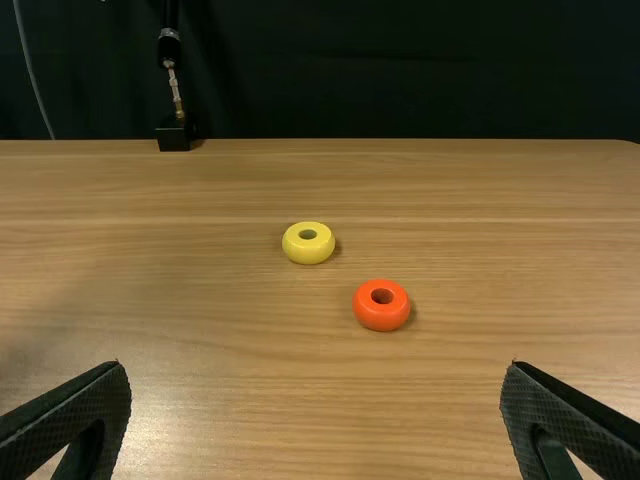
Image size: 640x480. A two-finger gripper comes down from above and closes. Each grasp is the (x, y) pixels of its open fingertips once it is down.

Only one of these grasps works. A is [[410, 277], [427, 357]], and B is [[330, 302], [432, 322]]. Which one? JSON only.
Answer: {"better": "B", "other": "slips"}

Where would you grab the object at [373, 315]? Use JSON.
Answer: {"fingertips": [[339, 305], [422, 318]]}

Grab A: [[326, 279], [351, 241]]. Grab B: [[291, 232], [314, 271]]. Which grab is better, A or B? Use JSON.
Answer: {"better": "B", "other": "slips"}

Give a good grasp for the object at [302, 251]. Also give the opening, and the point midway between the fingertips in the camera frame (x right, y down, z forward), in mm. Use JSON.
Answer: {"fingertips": [[271, 250], [344, 248]], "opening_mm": 69, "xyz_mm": [-5, 7, 366]}

